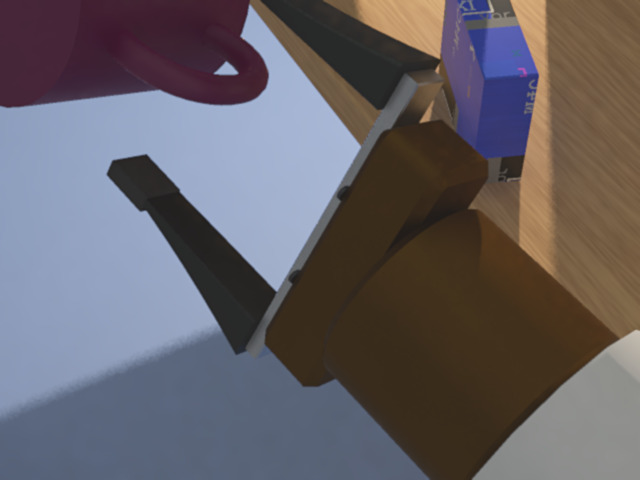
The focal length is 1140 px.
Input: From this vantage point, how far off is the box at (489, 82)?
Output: 565 millimetres
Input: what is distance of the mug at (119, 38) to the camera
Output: 361 millimetres
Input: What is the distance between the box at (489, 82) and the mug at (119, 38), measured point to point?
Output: 253 millimetres
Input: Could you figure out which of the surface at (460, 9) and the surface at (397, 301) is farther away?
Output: the surface at (460, 9)
